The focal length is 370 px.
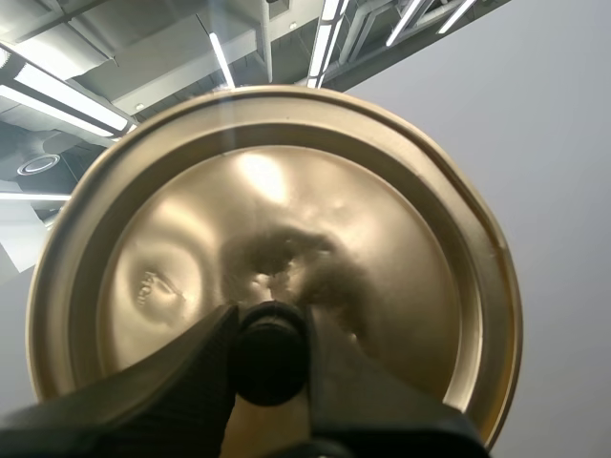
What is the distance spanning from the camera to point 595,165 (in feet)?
1.582

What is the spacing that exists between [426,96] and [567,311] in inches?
12.96

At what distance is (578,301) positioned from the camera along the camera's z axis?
44.7cm

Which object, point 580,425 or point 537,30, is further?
point 537,30

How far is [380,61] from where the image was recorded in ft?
11.714

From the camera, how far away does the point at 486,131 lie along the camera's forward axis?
19.94 inches

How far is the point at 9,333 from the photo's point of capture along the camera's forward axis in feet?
1.430

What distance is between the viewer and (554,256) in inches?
18.54

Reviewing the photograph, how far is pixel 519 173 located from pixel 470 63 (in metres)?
0.171

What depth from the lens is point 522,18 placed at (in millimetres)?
528

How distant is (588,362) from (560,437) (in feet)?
0.314

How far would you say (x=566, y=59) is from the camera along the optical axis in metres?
0.511

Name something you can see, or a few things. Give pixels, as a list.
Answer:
- gold lid [401,239]

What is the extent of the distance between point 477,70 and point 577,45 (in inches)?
5.49

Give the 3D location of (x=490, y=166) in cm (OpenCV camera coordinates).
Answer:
(24.1, -7.7, 49.7)

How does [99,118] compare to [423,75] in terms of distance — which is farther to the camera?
[99,118]

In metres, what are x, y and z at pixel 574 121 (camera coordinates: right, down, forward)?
(0.356, -0.138, 0.497)
